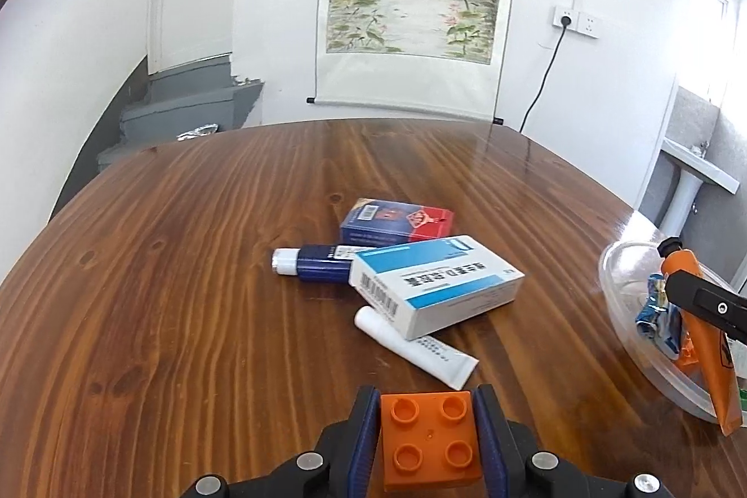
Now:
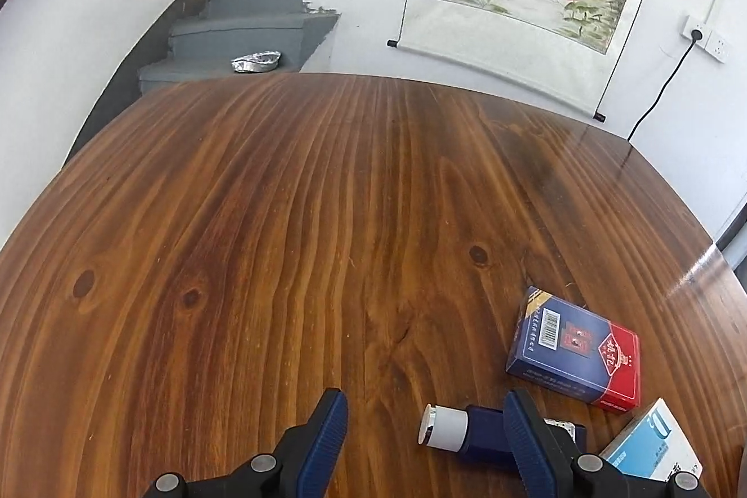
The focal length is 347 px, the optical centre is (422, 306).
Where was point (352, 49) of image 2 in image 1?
[278, 112]
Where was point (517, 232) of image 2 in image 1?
[368, 185]
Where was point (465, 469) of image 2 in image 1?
[306, 287]
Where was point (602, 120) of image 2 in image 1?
[501, 123]
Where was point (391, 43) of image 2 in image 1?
[309, 100]
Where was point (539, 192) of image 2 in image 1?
[396, 164]
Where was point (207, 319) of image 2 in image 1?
[166, 250]
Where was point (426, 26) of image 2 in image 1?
[336, 78]
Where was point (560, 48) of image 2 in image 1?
[450, 70]
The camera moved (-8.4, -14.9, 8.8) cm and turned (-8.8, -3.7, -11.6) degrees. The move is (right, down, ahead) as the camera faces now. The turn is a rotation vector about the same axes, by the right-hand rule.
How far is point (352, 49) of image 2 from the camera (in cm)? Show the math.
In image 1: (278, 112)
Lens distortion: too large to triangulate
Estimated depth ≈ 104.3 cm
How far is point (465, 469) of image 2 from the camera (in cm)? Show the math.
In image 1: (306, 287)
Lens distortion: too large to triangulate
Estimated depth ≈ 15.9 cm
